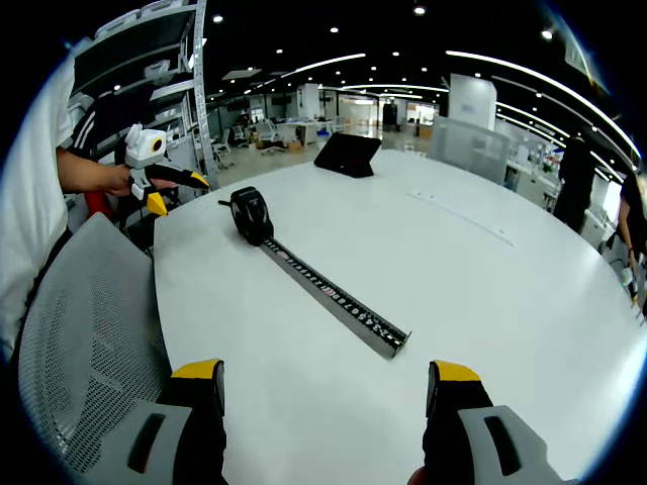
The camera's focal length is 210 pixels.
[request] Does the camera see the spot at (162, 181) at a greater distance than the spot at (371, 395)?
(A) Yes
(B) No
[reply] A
[request] Does the camera see the spot at (278, 240) at a greater distance than the spot at (424, 104)?
(A) No
(B) Yes
[reply] A
[request] Does the camera see the spot at (480, 326) at a greater distance than the spot at (199, 314)?
(A) No
(B) Yes
[reply] A
[request] The spot at (424, 104) to the spot at (480, 326), how far?
(A) 6375 millimetres
(B) 28554 millimetres
(C) 60434 millimetres
(D) 13492 millimetres
[reply] A
[request] What's the straight distance from the spot at (199, 314) over to the spot at (162, 181)?
(A) 128 millimetres
(B) 605 millimetres
(C) 278 millimetres
(D) 1316 millimetres
[reply] C
[request] How far would I have to move to get from the spot at (371, 395) to the spot at (369, 296) in a straight line?
(A) 76 millimetres
(B) 117 millimetres
(C) 180 millimetres
[reply] B
